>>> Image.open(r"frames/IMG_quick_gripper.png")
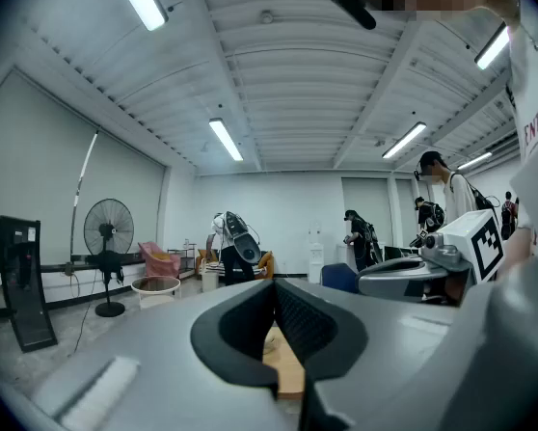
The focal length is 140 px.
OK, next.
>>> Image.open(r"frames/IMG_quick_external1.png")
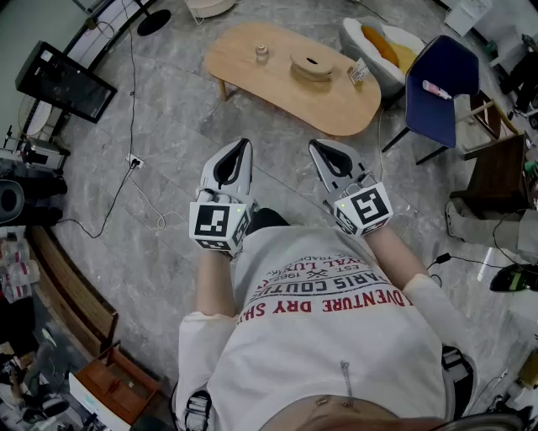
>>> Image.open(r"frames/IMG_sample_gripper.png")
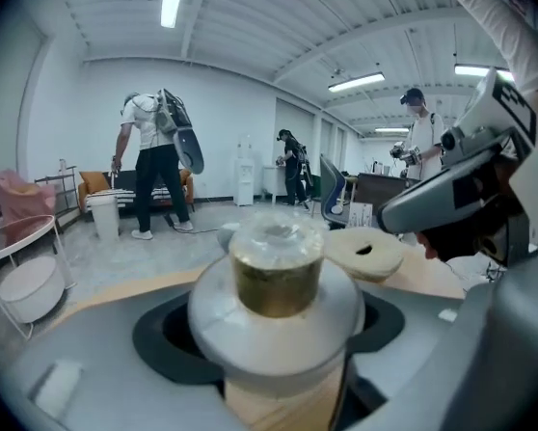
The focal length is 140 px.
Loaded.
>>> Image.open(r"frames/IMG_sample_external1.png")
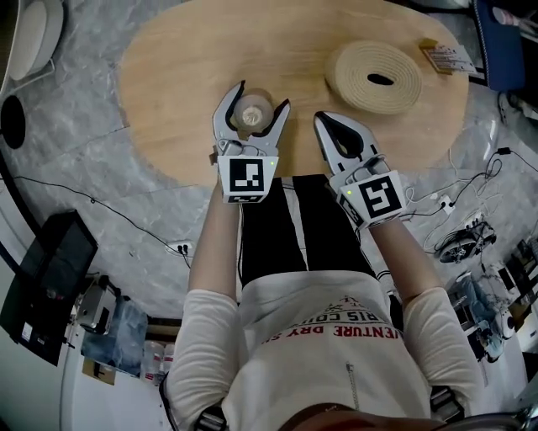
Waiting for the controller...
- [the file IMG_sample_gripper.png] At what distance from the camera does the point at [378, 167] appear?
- 5.1 feet
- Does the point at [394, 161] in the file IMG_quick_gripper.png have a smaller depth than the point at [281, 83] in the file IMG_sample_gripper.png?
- No
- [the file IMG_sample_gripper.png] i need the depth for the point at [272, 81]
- 8.5 feet
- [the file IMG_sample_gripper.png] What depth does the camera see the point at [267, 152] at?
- 11.0 feet
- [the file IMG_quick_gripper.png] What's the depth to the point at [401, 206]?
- 11.5 feet
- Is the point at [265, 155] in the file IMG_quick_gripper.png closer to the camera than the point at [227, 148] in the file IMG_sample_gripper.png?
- No
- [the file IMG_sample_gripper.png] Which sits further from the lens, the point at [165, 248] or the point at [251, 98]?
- The point at [251, 98]
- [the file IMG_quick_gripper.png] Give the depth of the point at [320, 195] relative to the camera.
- 12.2 feet
